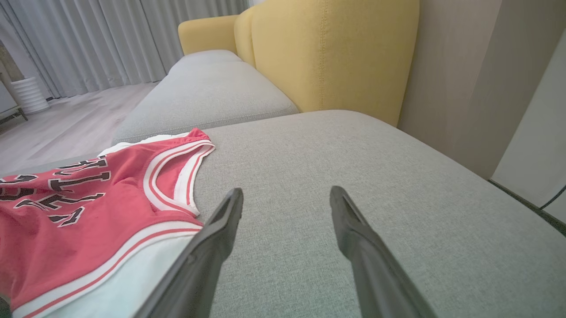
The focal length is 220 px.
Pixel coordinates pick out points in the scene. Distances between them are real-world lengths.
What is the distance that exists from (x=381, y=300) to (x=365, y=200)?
0.192 metres

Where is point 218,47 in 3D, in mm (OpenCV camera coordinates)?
(-742, -1466, 2443)

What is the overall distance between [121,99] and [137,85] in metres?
0.827

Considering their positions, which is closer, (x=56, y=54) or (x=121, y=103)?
(x=121, y=103)

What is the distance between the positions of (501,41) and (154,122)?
2.821 ft

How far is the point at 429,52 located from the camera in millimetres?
570

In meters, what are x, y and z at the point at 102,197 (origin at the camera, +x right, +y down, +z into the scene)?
(-0.208, 0.024, 0.245)

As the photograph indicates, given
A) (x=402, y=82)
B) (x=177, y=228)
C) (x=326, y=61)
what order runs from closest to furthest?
(x=177, y=228) → (x=326, y=61) → (x=402, y=82)

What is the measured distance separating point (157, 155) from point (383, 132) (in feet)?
1.216

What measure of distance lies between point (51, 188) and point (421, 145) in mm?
503

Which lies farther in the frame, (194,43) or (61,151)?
(194,43)

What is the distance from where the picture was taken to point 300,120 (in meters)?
0.448

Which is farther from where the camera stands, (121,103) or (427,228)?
(121,103)

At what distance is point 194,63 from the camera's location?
153.1 cm

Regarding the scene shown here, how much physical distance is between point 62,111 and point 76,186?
304.7cm

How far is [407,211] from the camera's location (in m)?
0.226

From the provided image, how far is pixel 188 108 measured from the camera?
2.158 ft

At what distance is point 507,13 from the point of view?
40.3 cm

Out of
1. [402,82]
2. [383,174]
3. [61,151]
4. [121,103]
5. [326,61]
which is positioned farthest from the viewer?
[121,103]

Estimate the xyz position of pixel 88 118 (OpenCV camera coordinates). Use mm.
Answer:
(-1808, -543, 1957)

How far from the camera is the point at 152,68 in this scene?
121.95 inches

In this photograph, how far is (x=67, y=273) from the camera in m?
0.181

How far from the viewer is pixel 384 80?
627 mm
